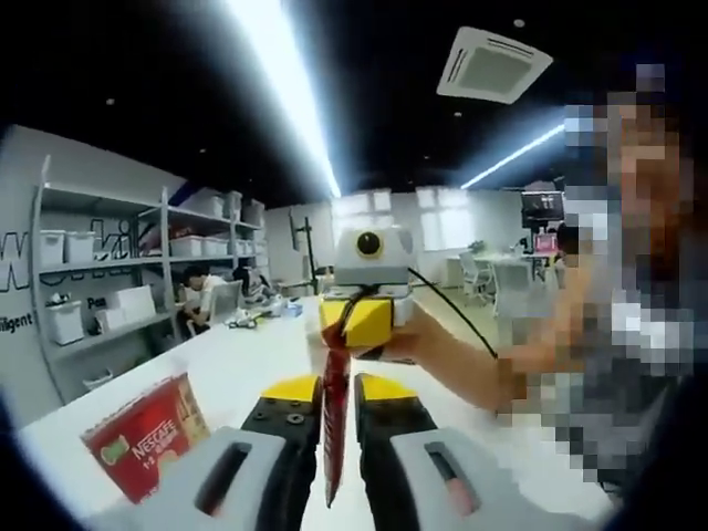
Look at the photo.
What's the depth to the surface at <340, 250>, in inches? 9.6 inches
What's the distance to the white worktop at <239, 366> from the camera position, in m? 0.674 metres
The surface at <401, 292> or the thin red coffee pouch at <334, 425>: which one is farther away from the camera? The surface at <401, 292>
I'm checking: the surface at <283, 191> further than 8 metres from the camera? No
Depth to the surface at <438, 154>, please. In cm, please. 328.0 centimetres
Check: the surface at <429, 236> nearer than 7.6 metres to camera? Yes
